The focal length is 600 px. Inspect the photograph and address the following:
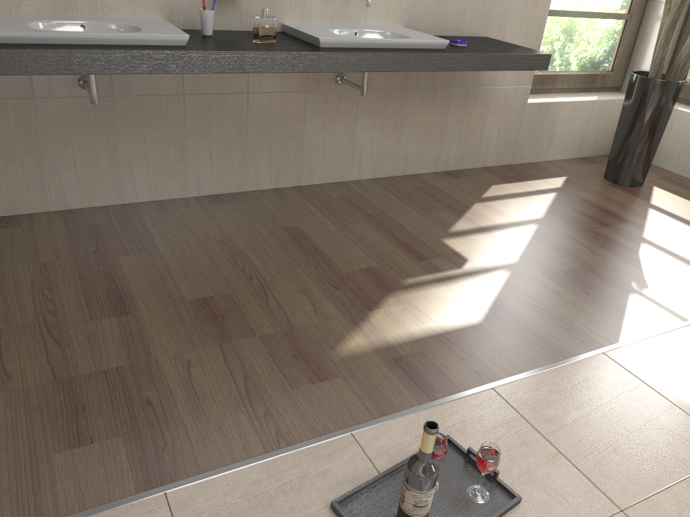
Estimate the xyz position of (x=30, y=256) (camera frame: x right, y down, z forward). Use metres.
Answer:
(-1.21, -0.01, 2.29)

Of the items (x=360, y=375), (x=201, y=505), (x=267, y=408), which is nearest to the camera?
(x=201, y=505)

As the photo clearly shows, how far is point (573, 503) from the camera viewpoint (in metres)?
1.49

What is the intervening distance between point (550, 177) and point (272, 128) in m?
1.80

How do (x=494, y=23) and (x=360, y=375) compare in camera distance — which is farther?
(x=494, y=23)

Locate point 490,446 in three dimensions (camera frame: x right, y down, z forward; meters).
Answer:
(0.35, 0.45, 1.43)

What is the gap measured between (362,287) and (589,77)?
273cm

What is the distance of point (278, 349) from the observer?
6.32 ft

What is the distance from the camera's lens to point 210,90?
8.99ft

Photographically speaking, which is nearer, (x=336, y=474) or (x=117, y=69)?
(x=336, y=474)

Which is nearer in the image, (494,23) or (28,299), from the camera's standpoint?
(28,299)

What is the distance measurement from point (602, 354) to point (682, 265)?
101 cm

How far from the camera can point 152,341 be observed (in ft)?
6.24

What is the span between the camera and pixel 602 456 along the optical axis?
5.38ft

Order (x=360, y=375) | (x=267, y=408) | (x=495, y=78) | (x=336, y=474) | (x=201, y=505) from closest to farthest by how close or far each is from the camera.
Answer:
(x=201, y=505)
(x=336, y=474)
(x=267, y=408)
(x=360, y=375)
(x=495, y=78)

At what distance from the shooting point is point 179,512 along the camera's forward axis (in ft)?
4.46

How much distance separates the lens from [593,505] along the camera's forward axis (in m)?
1.49

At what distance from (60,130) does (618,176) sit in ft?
10.2

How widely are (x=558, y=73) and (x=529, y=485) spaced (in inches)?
124

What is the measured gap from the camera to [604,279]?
2573 millimetres

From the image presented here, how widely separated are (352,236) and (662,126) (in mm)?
2109

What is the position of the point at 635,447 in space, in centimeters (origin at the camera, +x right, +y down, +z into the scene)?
(82, 53, 168)

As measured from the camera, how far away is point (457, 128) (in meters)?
3.53
